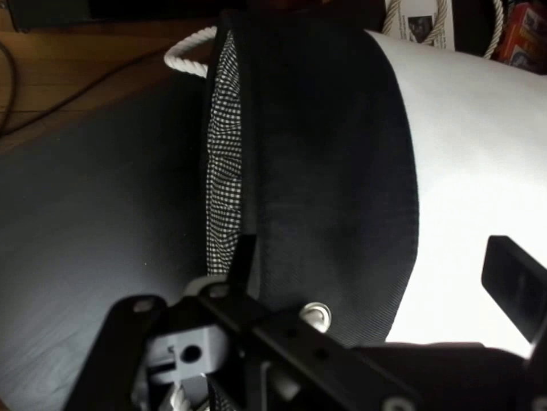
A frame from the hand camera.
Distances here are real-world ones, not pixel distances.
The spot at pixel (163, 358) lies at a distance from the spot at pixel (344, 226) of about 162 mm.
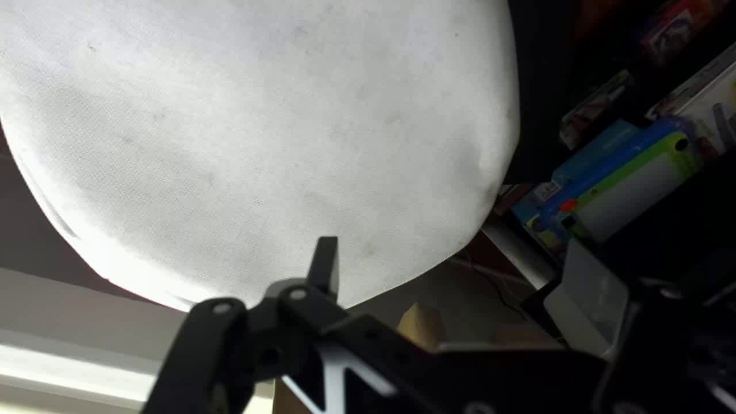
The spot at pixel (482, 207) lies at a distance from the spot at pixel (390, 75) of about 139 mm.
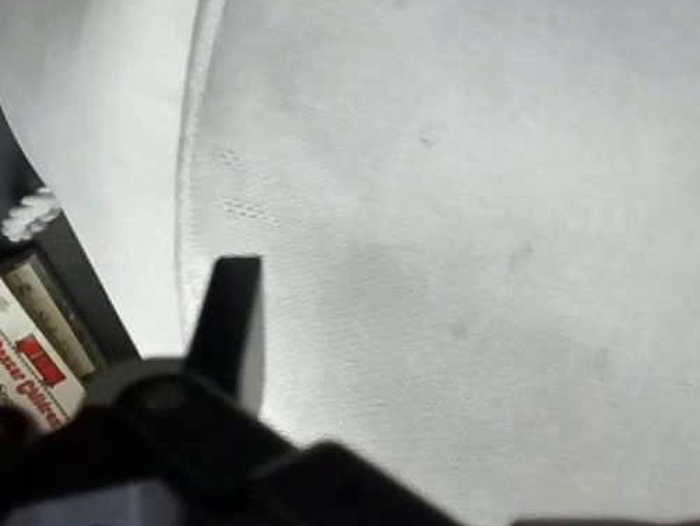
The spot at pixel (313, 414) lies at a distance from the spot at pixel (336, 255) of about 43 mm.
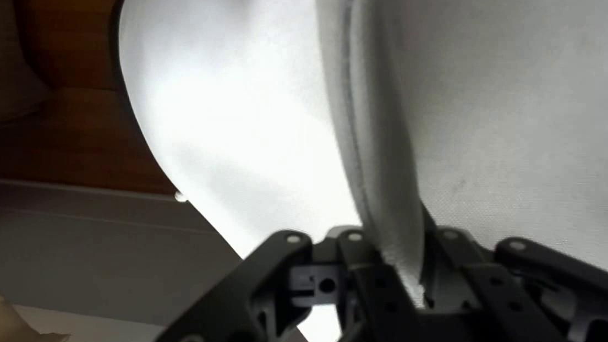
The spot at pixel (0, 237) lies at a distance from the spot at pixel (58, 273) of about 286 mm.
